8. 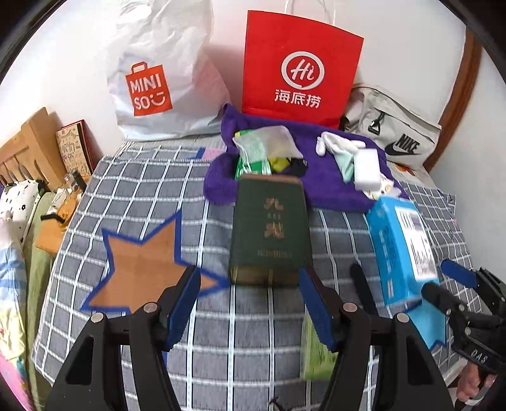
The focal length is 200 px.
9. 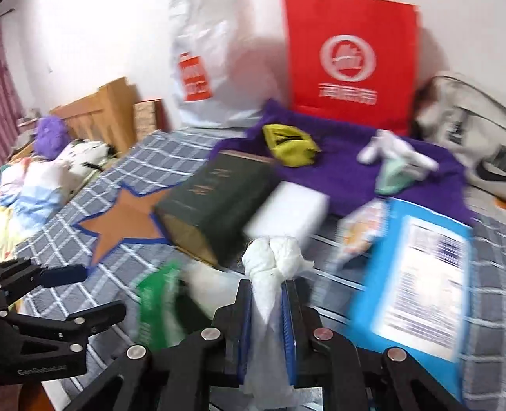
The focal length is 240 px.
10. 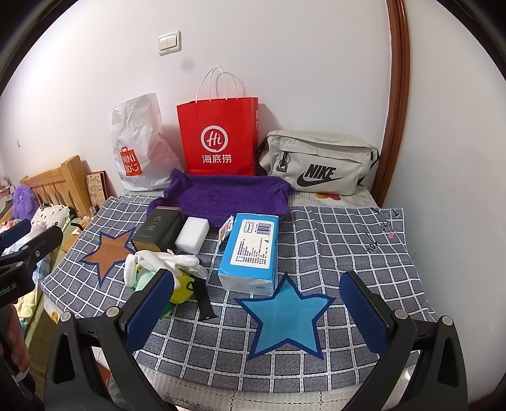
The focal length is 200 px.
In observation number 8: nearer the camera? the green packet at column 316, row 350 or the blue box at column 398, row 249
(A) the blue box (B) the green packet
B
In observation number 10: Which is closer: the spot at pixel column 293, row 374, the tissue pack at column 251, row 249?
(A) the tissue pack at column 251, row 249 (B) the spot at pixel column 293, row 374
B
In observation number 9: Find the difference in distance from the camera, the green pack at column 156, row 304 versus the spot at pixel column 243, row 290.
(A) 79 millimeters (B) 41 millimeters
A
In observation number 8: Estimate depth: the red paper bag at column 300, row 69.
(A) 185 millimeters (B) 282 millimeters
B
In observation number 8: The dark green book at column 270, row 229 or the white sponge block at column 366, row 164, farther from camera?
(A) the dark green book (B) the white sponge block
B
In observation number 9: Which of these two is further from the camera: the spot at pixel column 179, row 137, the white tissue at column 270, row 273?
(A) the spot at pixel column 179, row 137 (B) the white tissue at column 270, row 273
A
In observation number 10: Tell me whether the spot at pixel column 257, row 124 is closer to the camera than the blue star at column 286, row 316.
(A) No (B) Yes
A
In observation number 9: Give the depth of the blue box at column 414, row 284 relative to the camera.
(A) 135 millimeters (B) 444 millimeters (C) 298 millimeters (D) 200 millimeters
A
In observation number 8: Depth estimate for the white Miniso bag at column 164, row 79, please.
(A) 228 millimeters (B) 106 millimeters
A
